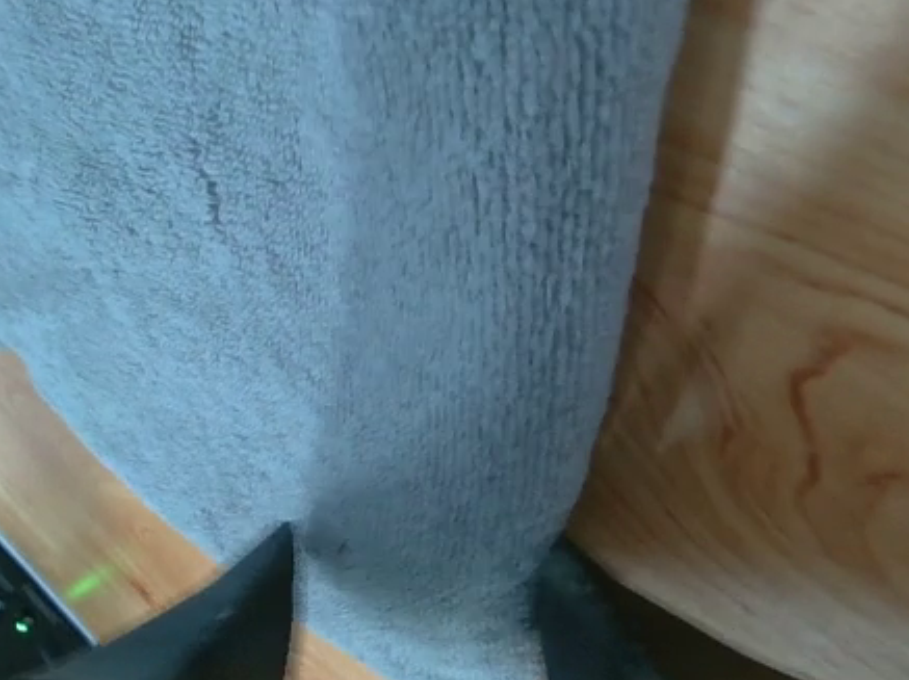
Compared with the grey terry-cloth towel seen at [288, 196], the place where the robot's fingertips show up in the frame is lower.
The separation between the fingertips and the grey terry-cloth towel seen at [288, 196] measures 2.5 in.
